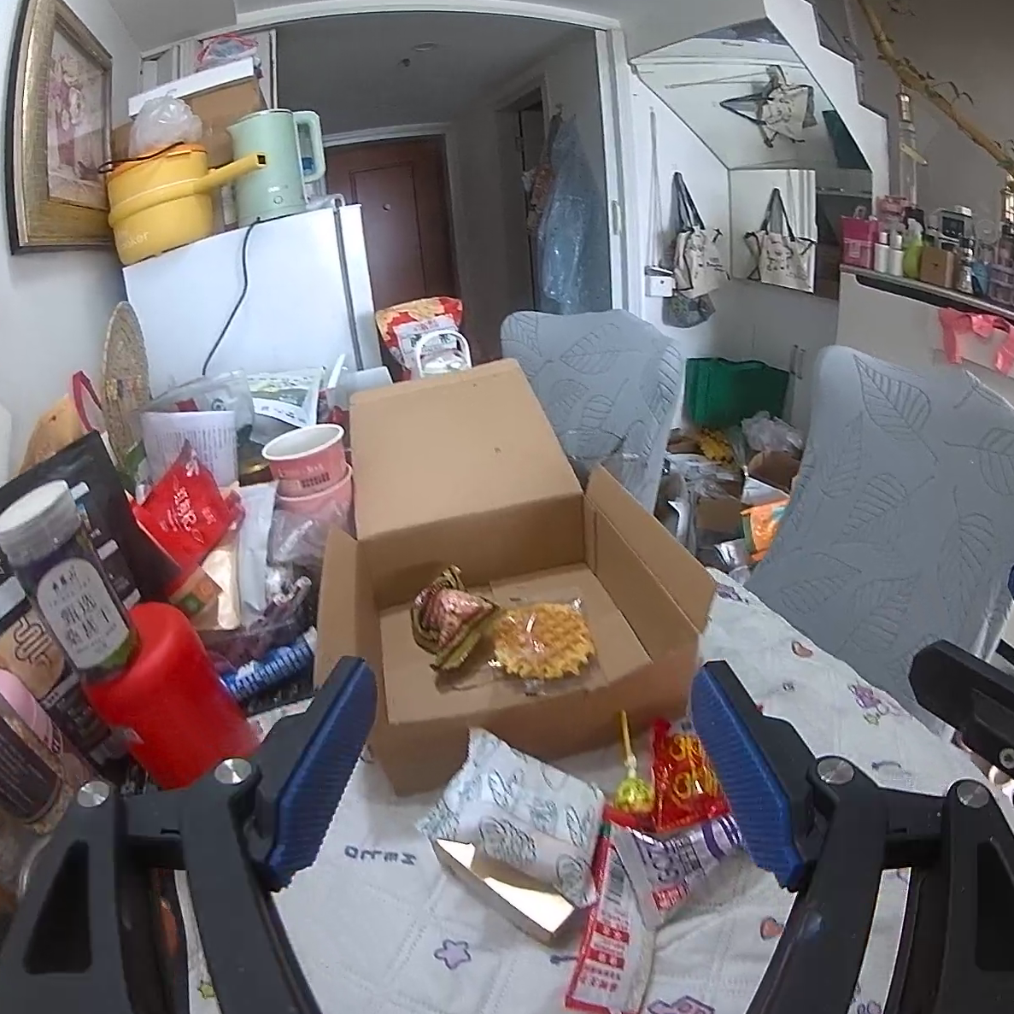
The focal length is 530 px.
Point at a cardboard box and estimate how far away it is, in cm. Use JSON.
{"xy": [466, 480], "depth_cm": 53.4}
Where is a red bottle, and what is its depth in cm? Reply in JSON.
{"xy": [181, 719], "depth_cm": 27.7}
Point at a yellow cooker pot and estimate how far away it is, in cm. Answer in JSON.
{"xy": [157, 198], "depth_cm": 63.3}
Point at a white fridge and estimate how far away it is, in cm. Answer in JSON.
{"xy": [305, 310], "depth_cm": 91.5}
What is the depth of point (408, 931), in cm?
24.7
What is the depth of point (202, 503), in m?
0.489
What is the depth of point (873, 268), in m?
1.265
